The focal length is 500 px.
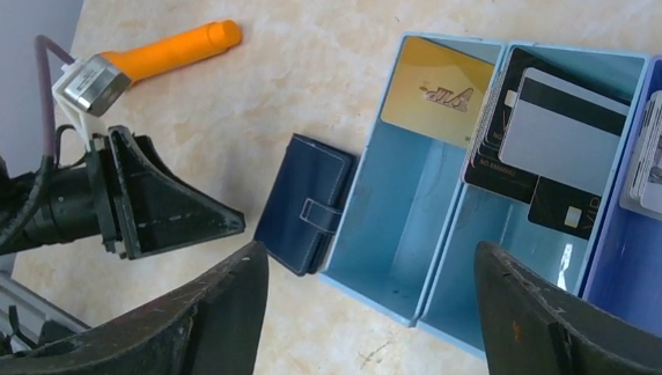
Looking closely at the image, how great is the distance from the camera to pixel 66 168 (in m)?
0.409

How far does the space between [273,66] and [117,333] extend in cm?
43.6

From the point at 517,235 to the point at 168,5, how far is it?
51.9 centimetres

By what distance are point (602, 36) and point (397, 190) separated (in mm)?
169

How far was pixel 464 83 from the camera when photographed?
0.989 ft

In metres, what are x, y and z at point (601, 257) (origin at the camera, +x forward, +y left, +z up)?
(0.223, -0.127, -0.033)

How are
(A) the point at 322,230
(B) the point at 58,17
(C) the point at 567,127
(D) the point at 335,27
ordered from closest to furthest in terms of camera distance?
(C) the point at 567,127 < (A) the point at 322,230 < (D) the point at 335,27 < (B) the point at 58,17

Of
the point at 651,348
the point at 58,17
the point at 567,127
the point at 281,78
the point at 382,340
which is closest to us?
the point at 651,348

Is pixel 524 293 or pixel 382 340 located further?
pixel 382 340

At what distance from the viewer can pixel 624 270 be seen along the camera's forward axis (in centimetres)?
27.2

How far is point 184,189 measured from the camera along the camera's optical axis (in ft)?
1.323

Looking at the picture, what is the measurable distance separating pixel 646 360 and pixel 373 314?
326 millimetres

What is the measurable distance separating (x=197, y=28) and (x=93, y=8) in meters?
0.315

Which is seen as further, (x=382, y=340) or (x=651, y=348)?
(x=382, y=340)

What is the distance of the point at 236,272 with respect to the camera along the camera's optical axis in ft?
0.381

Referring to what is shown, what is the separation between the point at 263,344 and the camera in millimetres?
444

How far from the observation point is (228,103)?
52.9 centimetres

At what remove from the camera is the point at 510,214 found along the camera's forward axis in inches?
12.38

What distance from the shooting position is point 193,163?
1.795ft

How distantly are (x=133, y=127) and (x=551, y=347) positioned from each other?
2.054 feet

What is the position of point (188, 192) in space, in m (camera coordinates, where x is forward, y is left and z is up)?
(0.404, 0.110, -0.004)

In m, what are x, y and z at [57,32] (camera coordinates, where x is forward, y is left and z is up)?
(0.802, 0.414, 0.236)
